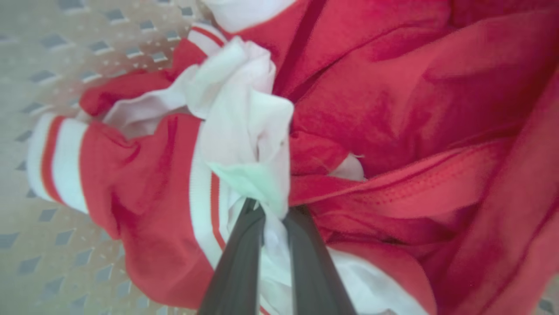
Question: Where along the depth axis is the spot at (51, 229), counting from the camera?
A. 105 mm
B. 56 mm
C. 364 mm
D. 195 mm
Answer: A

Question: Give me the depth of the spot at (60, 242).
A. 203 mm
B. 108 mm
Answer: B

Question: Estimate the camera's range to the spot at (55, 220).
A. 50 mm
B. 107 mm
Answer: B

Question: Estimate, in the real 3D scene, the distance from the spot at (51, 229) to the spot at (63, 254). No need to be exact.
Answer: 16 mm

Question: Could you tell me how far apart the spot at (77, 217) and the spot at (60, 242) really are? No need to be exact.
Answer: 15 mm

